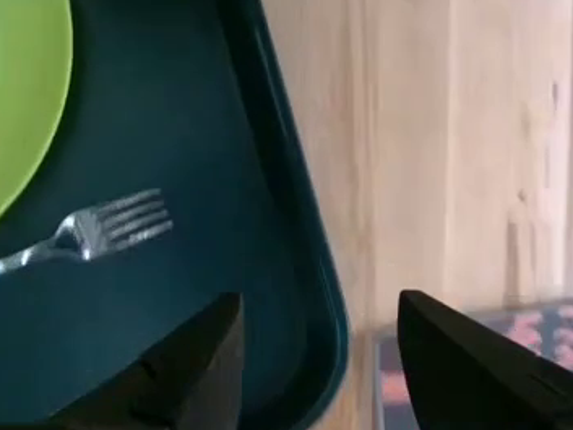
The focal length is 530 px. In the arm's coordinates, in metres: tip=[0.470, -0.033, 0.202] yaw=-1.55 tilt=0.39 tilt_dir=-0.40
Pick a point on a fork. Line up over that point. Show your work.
Fork: at (107, 227)
Going straight down, the gripper lands at: (241, 248)
Offset right in the picture ≈ -0.076 m
Offset up in the picture ≈ 0.013 m
Picture right, in the arm's axes = (cos(yaw), sin(yaw)) = (cos(-1.55), sin(-1.55)) = (0.021, -1.000)
Picture up, in the arm's axes = (-sin(yaw), cos(yaw)) = (1.000, 0.021)
Move = offset right × picture right + offset up × picture up = -0.076 × (0.021, -1.000) + 0.013 × (1.000, 0.021) = (0.011, 0.076) m
Target = tip + move = (0.470, -0.033) + (0.011, 0.076) = (0.481, 0.043) m
Distance to move = √(0.011² + 0.076²) = 0.077 m
Already lined up (within 0.02 m)? 0.077 ≥ 0.02, so no
